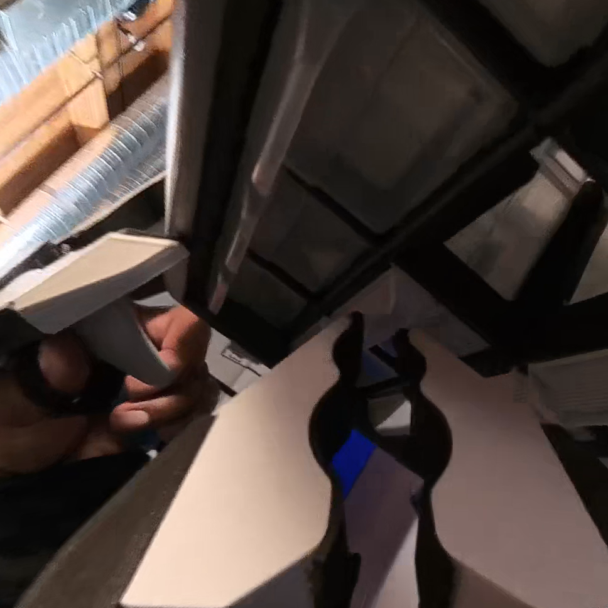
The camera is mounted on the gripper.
Depth comparison of the surface at column 16, row 5 and the surface at column 370, row 420: the farther is the surface at column 16, row 5.
In the comparison between the surface at column 76, row 127 and the surface at column 72, row 350, the closer to the camera is the surface at column 72, row 350.
Looking through the camera, the surface at column 216, row 264 is about 7.6 inches away.
Of the surface at column 139, row 208 and the surface at column 298, row 394, the one farther from the camera is the surface at column 139, row 208.
